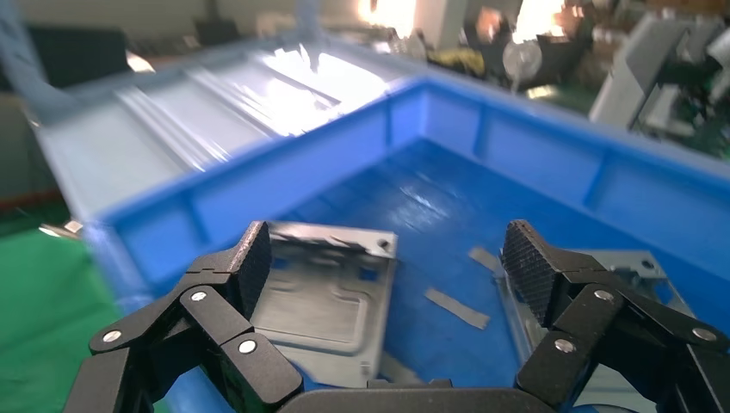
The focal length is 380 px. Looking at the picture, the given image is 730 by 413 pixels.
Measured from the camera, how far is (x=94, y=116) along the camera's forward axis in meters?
0.50

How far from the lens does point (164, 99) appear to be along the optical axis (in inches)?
21.08

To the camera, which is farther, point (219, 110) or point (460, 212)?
point (219, 110)

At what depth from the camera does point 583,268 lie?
0.12 meters

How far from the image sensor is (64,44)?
1.45 m

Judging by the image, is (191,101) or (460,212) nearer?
(460,212)

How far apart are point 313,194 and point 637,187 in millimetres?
290

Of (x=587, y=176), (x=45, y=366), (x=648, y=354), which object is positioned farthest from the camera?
(x=45, y=366)

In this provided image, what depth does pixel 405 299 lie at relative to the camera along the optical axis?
28.3 centimetres

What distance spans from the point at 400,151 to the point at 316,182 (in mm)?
122

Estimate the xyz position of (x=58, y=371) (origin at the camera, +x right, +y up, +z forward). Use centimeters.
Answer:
(-39.9, -20.7, 47.9)

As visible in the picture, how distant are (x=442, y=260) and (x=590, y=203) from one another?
6.28 inches

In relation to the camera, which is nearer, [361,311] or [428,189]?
[361,311]

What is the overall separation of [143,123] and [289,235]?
1.072 ft

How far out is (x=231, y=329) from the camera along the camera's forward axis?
0.291 feet

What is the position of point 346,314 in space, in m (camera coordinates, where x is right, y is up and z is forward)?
(-0.014, -0.071, 0.257)

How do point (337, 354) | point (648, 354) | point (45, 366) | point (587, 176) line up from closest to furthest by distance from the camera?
point (648, 354)
point (337, 354)
point (587, 176)
point (45, 366)

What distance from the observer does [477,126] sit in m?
0.41

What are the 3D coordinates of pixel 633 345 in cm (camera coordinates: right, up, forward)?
(6.7, -3.4, 9.4)

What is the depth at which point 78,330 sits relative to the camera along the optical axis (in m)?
0.53

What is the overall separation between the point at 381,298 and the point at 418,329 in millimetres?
34

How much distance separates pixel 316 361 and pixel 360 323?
38 mm

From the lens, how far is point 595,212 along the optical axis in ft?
1.16
